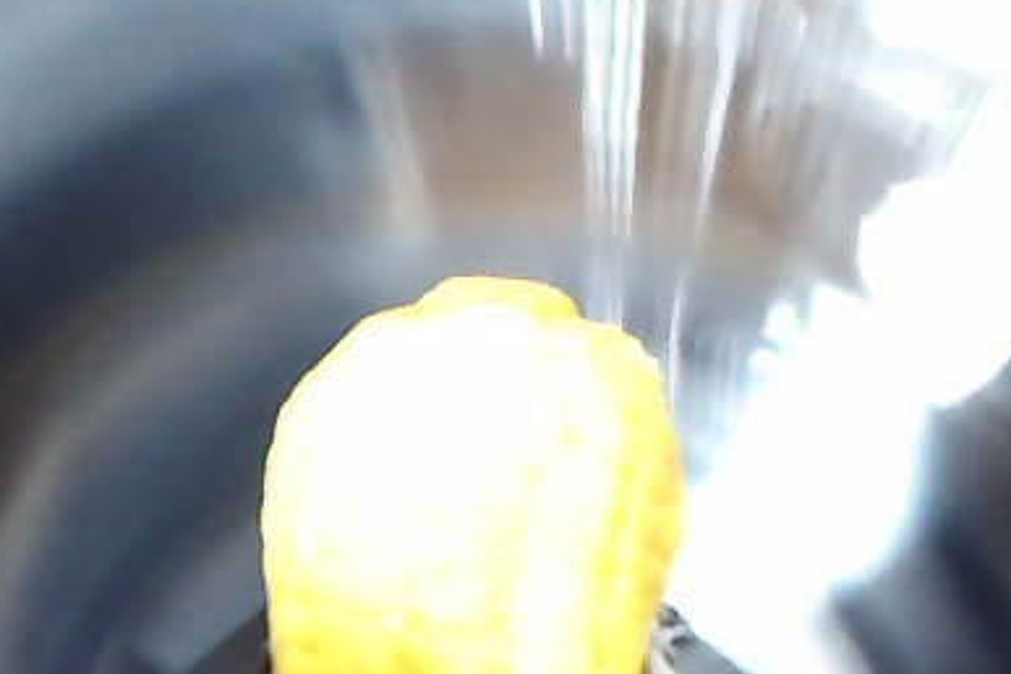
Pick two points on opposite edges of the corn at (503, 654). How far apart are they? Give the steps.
True span ~ 3.3 cm
Endpoints: (270, 651), (646, 657)
Apparent span = sqrt((646 - 270)**2 + (657 - 651)**2) = 376 px
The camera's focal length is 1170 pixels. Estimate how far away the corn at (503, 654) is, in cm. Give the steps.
Distance from the camera = focal length * true span / apparent span = 1170 * 3.3 / 376 = 10.3 cm
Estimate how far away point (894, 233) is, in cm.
16.3
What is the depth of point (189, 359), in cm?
19.2
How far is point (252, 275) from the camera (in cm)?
18.7
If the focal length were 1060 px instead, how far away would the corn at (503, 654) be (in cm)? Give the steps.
Distance from the camera = focal length * true span / apparent span = 1060 * 3.3 / 376 = 9.3 cm
